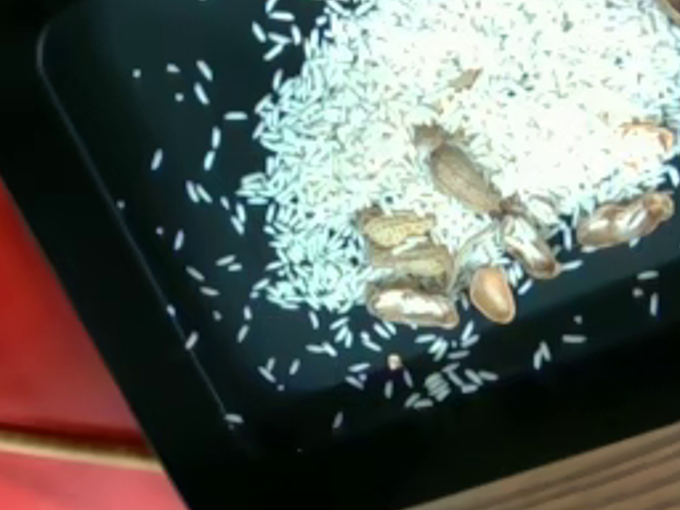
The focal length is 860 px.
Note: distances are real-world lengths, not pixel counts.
range the spot at pixel 312,269 to the spot at pixel 426,256 - 3.6 centimetres
camera range to the spot at pixel 27,482 - 31.2 centimetres
the spot at pixel 426,256 z-depth - 27.0 centimetres
depth of the spot at pixel 450,434 - 28.9 centimetres
the spot at pixel 450,434 to the spot at pixel 160,256 straight line - 11.2 centimetres
camera depth of the spot at pixel 312,269 - 27.9 centimetres
the spot at pixel 508,484 distance from lens - 30.1 centimetres
